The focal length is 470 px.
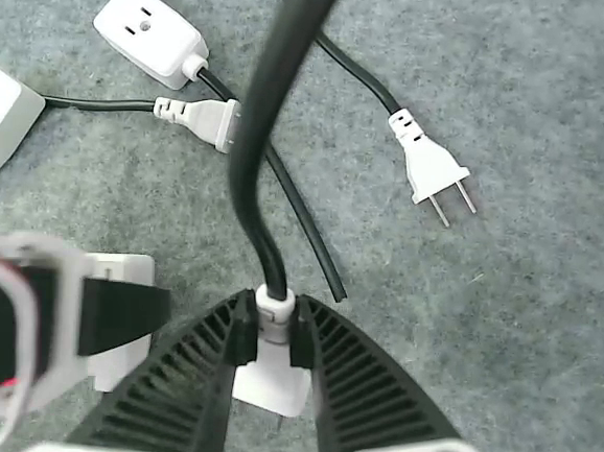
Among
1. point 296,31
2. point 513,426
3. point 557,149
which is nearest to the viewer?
point 296,31

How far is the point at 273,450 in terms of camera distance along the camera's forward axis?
19.3cm

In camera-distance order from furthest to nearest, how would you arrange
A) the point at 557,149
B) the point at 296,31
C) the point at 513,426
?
the point at 557,149
the point at 513,426
the point at 296,31

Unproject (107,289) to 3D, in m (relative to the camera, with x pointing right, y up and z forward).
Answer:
(-0.057, -0.019, 0.138)

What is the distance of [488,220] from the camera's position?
7.91 inches

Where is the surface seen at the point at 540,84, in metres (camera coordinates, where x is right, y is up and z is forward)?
(0.104, 0.062, 0.211)

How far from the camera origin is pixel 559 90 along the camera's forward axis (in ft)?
0.684

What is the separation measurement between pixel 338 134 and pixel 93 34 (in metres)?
0.147

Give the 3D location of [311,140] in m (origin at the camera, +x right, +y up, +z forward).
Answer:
(0.005, 0.040, 0.222)

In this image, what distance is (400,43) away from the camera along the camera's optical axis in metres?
0.226

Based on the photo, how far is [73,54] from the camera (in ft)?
0.833

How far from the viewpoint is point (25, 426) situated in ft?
0.686

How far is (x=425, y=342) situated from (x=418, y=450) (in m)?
0.122

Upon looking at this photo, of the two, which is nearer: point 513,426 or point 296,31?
point 296,31

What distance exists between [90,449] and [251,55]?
0.203m

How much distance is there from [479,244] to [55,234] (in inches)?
7.70

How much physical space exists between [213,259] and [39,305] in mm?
102

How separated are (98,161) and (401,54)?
156mm

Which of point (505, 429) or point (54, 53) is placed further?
point (54, 53)

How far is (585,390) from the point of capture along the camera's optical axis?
0.593ft

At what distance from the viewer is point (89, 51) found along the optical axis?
25.3 centimetres

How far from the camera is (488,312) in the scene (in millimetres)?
193

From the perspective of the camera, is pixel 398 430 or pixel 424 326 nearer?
pixel 398 430
